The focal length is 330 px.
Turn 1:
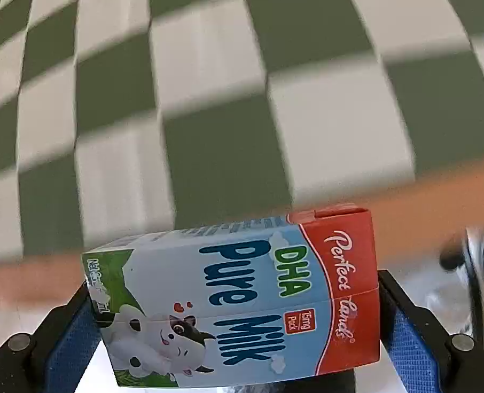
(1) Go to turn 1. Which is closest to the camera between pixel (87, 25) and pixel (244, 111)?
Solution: Pixel (244, 111) is nearer.
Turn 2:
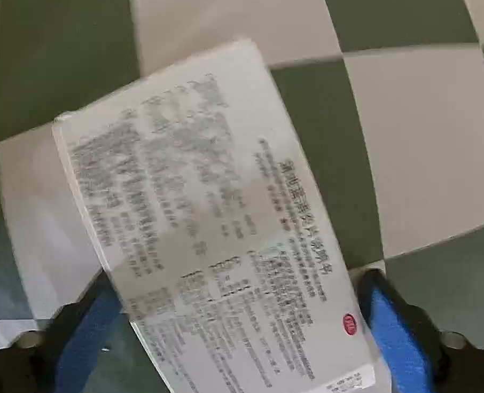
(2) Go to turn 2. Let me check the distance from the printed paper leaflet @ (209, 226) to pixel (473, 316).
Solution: Looks like 5.7 inches.
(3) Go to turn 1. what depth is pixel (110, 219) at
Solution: I'd say 8.5 inches.
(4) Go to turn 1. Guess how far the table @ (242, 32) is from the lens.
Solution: Estimated at 8.2 inches.
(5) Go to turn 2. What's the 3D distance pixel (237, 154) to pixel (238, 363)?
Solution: I'd say 3.1 inches.
